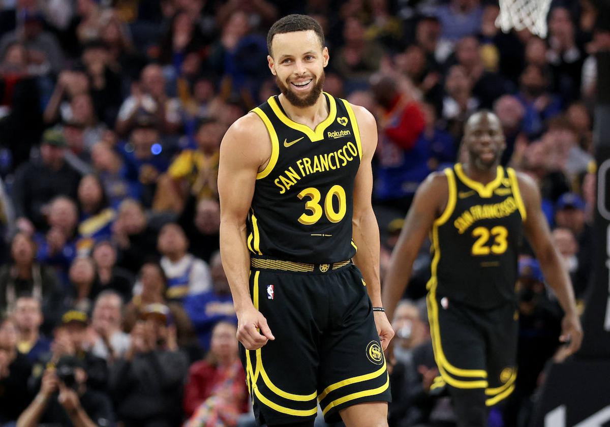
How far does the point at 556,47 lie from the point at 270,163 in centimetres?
1843

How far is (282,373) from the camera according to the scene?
34.3 ft

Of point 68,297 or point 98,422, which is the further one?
point 68,297

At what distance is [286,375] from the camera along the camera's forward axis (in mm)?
10469

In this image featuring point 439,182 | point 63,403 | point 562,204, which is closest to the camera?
point 439,182

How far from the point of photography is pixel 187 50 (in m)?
31.4

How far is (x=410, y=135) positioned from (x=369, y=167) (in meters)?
14.2

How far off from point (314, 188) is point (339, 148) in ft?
0.88

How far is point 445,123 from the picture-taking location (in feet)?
87.6

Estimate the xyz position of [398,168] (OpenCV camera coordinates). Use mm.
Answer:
(1124, -548, 25578)

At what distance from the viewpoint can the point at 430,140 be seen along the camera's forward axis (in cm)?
2602

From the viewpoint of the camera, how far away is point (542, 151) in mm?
24109

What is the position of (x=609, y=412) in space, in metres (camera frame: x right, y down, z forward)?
(2.18, 1.43, 15.21)

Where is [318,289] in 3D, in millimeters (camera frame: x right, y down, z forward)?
(69, 374, 10453)

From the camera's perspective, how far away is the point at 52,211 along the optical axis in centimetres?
2519

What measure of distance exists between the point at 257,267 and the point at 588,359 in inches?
216

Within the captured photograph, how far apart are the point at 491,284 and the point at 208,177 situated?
10.9 m

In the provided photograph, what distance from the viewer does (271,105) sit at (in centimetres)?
1068

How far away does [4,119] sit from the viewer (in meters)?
29.3

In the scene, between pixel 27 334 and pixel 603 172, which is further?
pixel 27 334

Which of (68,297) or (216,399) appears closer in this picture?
(216,399)

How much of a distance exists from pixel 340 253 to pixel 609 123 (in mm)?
5605

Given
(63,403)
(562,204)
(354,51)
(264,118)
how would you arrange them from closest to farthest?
(264,118)
(63,403)
(562,204)
(354,51)
